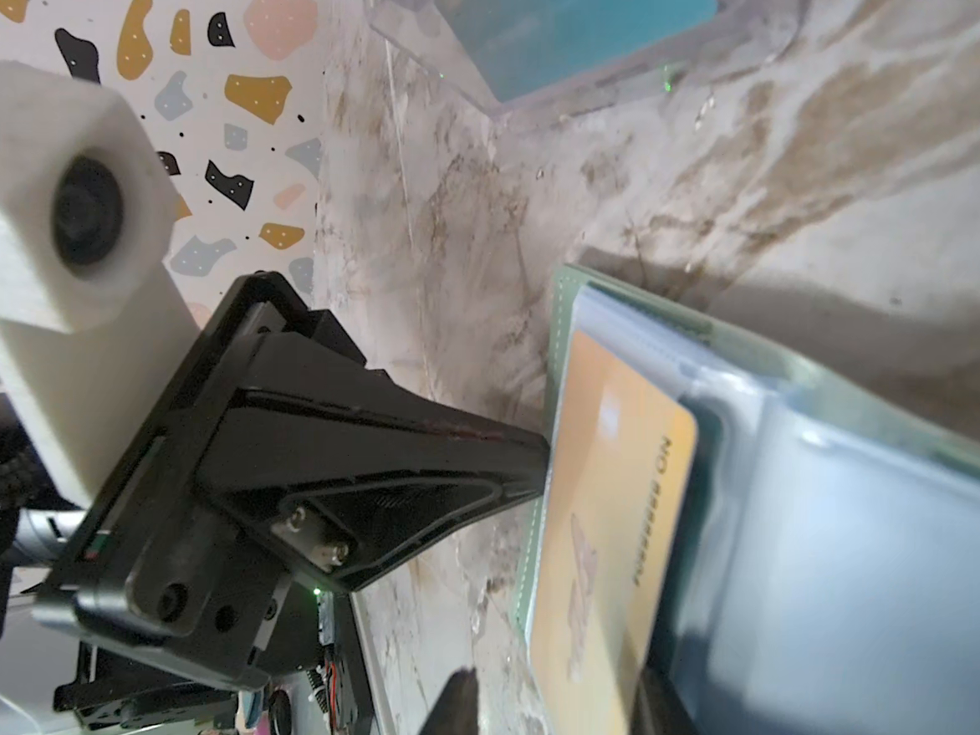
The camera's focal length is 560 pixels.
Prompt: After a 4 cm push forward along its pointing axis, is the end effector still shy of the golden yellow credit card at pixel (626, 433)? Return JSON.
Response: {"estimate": false}

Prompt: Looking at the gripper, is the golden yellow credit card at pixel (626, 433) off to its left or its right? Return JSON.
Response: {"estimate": "right"}

